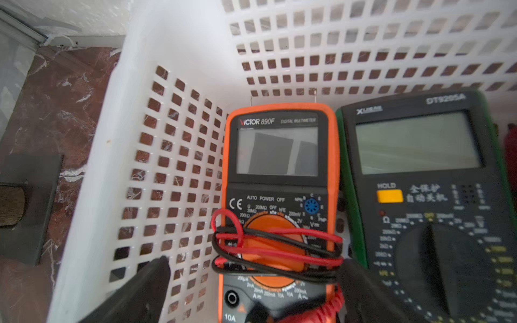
### When the green multimeter at (431, 217) is dragged toward the photo's centre, which side of it leads, right or left?
Left.

### In a top-bottom mirrored copy of this photo, which side shows the green multimeter at (431, 217), left or right?
Right.

### Scrolling through this picture from its upper end, which of the green multimeter at (431, 217) or the orange multimeter at (280, 159) do you come across first?
The orange multimeter.

### Imagine showing someone this image flipped left-to-right; which object would they see farther right, the dial at (444, 268) or the orange multimeter at (280, 159)?
The orange multimeter.

### Moving the orange multimeter at (280, 159) only sideways to close the gap with the dial at (444, 268), does it go right or left?
Right.

